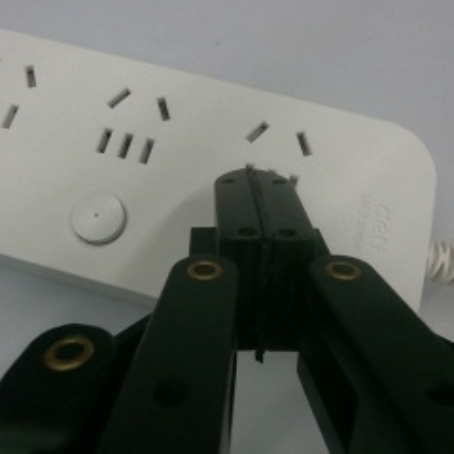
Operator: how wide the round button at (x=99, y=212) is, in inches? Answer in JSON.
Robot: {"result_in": 0.6}
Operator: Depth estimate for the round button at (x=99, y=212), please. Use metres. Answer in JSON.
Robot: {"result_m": 0.111}
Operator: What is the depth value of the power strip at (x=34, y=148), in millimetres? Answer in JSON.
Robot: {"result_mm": 117}
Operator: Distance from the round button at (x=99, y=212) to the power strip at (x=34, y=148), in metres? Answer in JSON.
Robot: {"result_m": 0.028}
